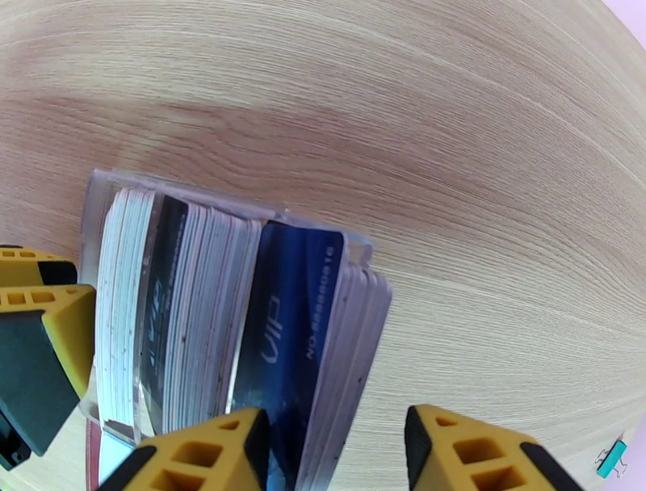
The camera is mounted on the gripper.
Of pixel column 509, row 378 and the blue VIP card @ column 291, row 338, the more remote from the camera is pixel column 509, row 378.
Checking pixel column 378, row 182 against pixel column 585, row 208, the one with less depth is pixel column 378, row 182.
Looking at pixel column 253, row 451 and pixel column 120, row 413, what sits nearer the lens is pixel column 253, row 451.
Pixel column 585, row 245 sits 7.2 inches from the camera.
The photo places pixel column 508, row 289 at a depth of 6.9 inches.
